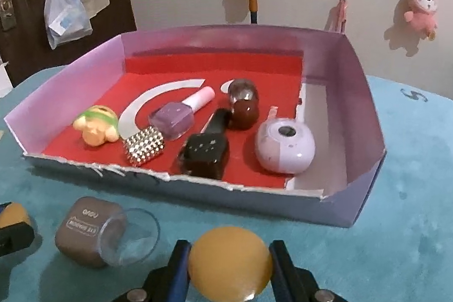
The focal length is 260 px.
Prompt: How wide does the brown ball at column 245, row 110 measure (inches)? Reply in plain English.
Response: 1.0 inches or so.

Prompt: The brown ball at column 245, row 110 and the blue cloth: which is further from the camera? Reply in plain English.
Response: The brown ball is the farther one.

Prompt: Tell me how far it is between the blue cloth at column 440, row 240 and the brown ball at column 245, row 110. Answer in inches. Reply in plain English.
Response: Roughly 7.6 inches.

